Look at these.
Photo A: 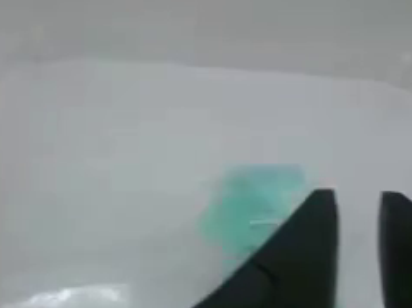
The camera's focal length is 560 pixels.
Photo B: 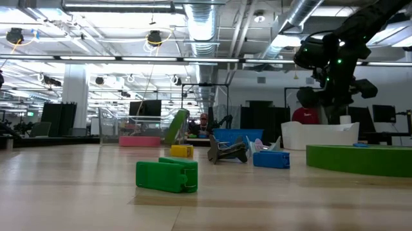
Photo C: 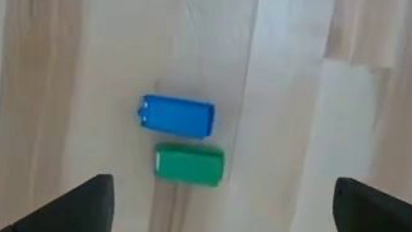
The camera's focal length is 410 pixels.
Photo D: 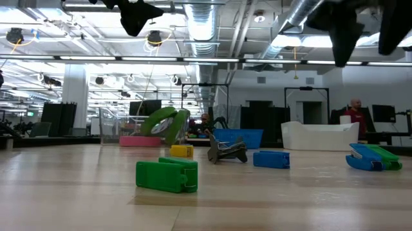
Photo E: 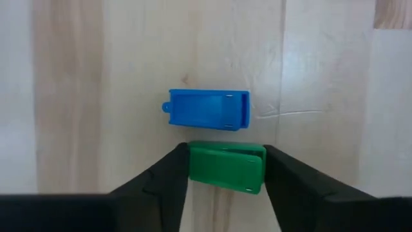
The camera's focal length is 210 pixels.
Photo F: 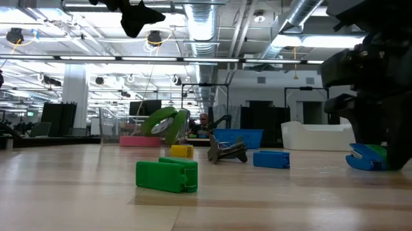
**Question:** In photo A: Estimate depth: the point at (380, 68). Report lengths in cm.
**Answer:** roughly 21.4 centimetres

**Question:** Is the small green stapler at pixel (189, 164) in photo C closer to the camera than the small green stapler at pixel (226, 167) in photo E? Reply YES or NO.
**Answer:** NO

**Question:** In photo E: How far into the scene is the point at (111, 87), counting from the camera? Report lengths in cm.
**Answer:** roughly 11.1 centimetres

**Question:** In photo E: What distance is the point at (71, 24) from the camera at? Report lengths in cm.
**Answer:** roughly 11.0 centimetres

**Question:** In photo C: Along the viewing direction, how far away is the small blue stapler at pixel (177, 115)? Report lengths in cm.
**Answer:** roughly 21.4 centimetres

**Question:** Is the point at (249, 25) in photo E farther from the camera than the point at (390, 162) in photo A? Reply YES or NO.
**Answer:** NO

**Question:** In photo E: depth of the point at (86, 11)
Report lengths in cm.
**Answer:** roughly 10.9 centimetres

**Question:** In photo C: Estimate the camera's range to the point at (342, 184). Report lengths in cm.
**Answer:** roughly 10.5 centimetres

